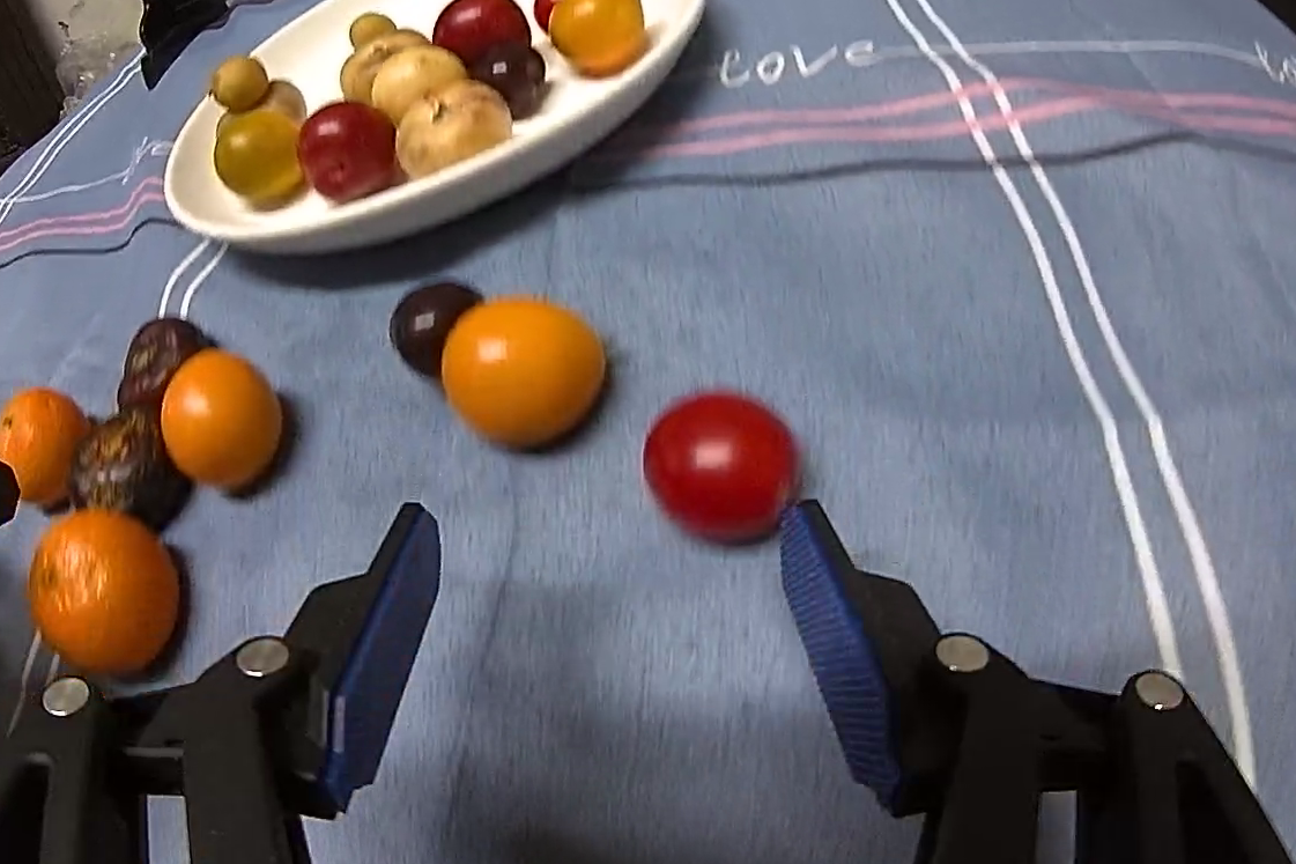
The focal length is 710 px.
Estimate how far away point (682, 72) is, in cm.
27.2
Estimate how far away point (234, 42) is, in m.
0.459
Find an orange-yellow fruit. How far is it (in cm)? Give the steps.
Position in the image: (520, 369)
Edge pixels: (463, 309), (579, 426)
Size in the image = sqrt((579 - 463)^2 + (426 - 309)^2) = 165 px
Actual size ≈ 4.0 cm
Distance from the camera = focal length * actual size / size in the image = 710 * 4.0 / 165 = 17.2 cm
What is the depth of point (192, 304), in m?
0.247
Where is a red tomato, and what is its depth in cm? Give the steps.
Position in the image: (718, 465)
Edge pixels: (643, 467), (799, 467)
Size in the image = 799 - 643 = 156 px
Actual size ≈ 3.2 cm
Distance from the camera = focal length * actual size / size in the image = 710 * 3.2 / 156 = 14.6 cm
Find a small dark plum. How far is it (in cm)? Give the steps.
Position in the image: (431, 327)
Edge pixels: (405, 364), (449, 281)
Size in the image = sqrt((449 - 405)^2 + (364 - 281)^2) = 94 px
Actual size ≈ 2.5 cm
Distance from the camera = focal length * actual size / size in the image = 710 * 2.5 / 94 = 18.9 cm
